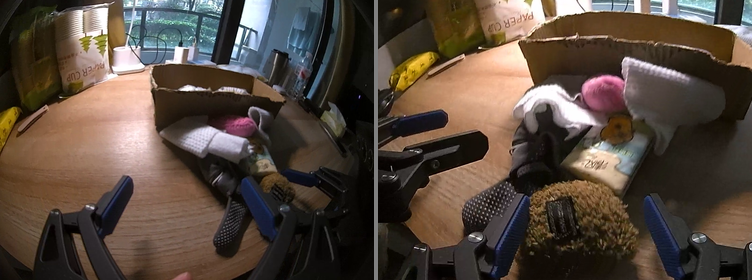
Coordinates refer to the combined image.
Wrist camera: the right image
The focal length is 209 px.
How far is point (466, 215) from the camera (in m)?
0.13
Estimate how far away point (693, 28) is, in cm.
23.0
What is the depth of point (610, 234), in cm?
10.2
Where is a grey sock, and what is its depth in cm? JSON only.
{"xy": [671, 93], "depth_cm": 14.3}
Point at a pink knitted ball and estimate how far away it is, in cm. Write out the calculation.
Position in the image: (603, 93)
Endpoints: (601, 75), (604, 114)
Size in the image = √((604 − 601)² + (114 − 75)²) = 39 px
Real size ≈ 3.1 cm
Distance = focal length × real size / size in the image = 209 × 3.1 / 39 = 16.6 cm
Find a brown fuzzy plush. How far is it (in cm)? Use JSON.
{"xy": [580, 225], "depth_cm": 10.4}
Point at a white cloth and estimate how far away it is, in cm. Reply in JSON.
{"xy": [552, 106], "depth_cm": 14.3}
